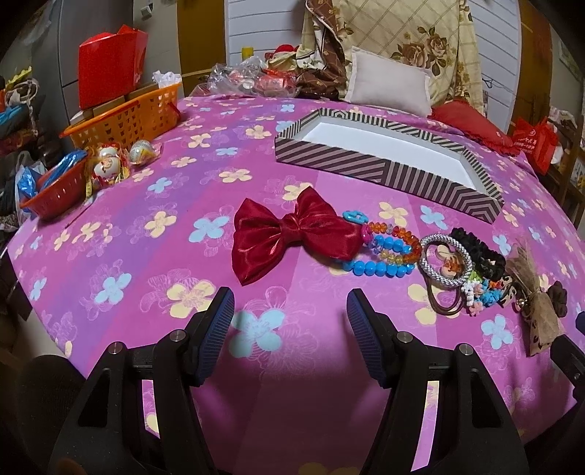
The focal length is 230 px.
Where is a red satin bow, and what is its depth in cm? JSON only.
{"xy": [263, 236], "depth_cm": 17.4}
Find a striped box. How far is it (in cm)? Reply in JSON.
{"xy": [384, 172], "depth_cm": 24.6}
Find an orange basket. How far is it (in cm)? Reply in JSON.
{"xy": [151, 114], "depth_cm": 39.0}
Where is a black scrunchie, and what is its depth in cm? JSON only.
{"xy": [482, 249], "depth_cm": 17.3}
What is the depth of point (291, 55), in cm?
81.3
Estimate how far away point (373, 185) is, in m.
0.261
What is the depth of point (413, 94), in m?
0.735
